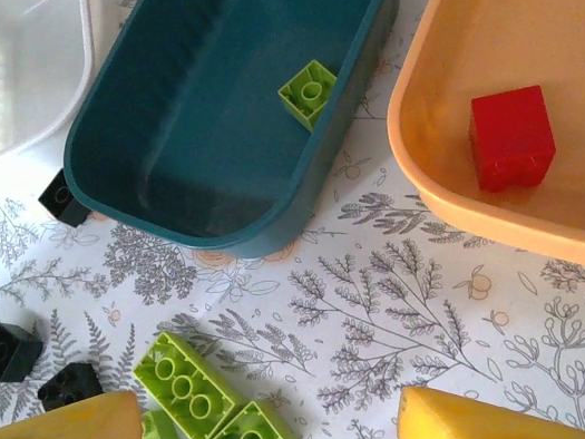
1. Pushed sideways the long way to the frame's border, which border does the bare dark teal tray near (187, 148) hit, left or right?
right
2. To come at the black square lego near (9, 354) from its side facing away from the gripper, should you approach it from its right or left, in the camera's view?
left
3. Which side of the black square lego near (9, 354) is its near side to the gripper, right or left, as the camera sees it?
right
